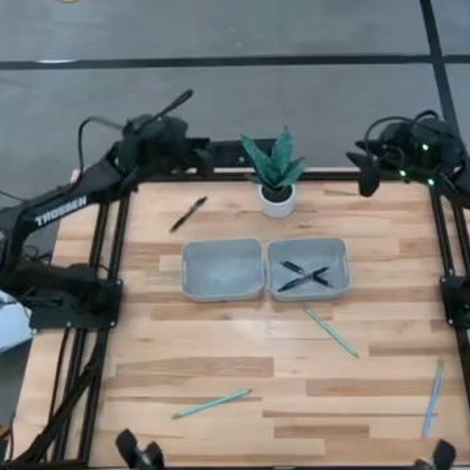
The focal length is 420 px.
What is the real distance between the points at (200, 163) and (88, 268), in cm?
36.3
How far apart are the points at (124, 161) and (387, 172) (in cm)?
51.6
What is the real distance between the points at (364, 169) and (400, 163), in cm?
7.0
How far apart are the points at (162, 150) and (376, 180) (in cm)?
43.1
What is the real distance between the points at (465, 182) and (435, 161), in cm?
6.4
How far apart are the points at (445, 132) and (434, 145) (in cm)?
3.0
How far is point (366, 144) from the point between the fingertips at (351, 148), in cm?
3.2
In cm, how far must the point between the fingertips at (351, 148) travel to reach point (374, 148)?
4.7
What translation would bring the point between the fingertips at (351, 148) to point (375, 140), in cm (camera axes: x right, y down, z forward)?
4.6, -1.2, -2.1
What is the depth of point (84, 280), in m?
0.892
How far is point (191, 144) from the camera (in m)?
0.922
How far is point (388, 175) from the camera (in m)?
0.862
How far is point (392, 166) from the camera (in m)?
0.831
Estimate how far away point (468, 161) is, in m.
0.770
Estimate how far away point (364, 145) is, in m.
0.907
